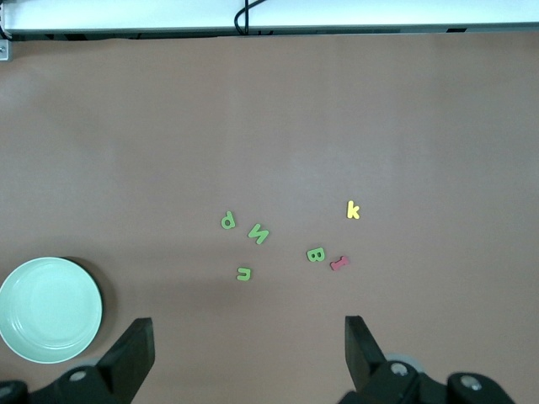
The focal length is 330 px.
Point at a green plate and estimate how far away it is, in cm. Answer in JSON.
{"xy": [51, 307], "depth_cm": 62.1}
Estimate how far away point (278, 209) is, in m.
0.629
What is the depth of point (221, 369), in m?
0.626
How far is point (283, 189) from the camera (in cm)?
62.9
